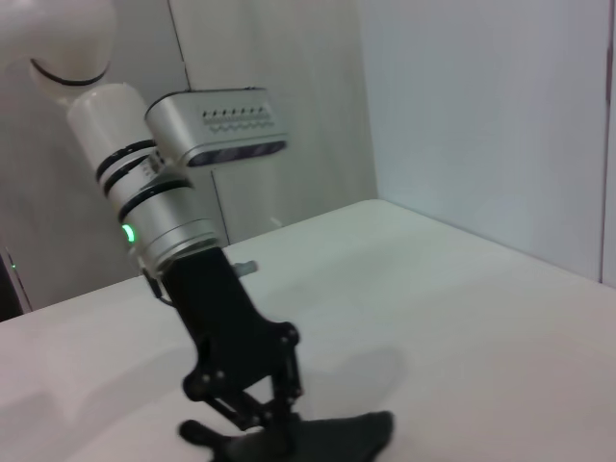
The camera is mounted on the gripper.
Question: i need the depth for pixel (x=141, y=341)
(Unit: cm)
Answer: 60.9

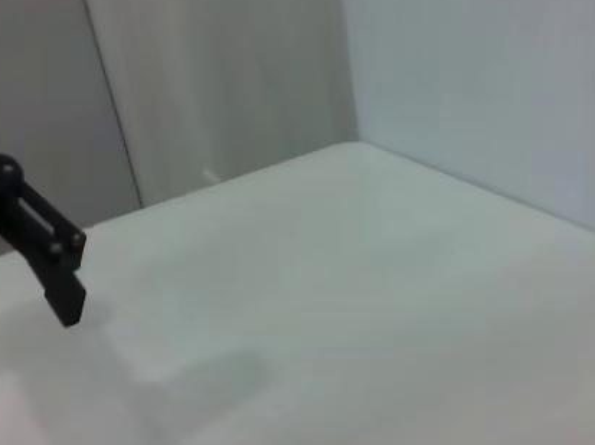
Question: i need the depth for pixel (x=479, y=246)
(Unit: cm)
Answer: 66.6

